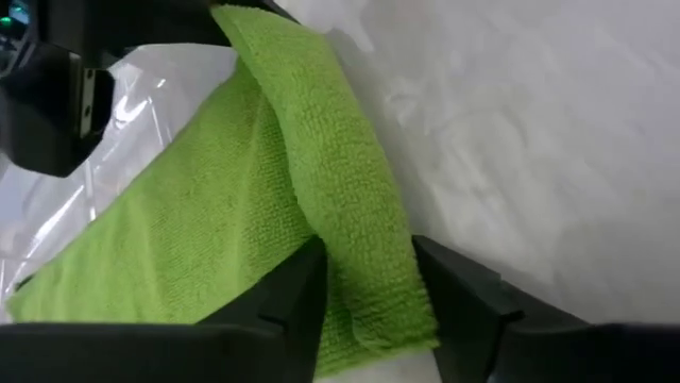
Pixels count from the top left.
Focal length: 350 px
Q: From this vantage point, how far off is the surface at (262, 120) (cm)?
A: Somewhere near 14.4 cm.
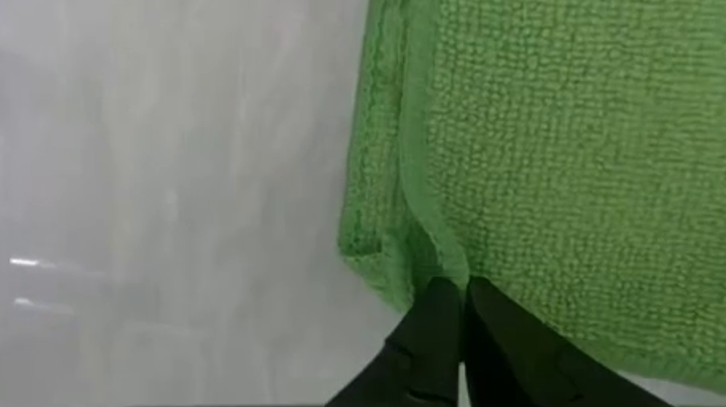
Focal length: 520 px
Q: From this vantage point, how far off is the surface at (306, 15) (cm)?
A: Somewhere near 11.2 cm.
